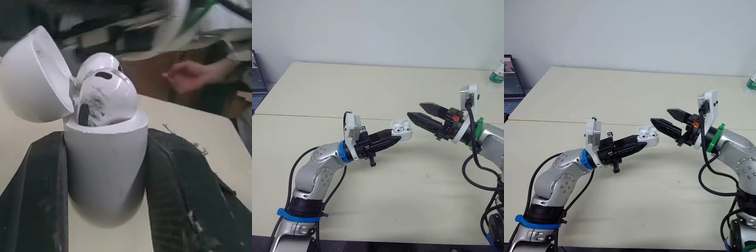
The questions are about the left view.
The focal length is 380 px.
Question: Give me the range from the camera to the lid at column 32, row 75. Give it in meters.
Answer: 0.085 meters

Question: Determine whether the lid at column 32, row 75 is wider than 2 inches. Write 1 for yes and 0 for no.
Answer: 0

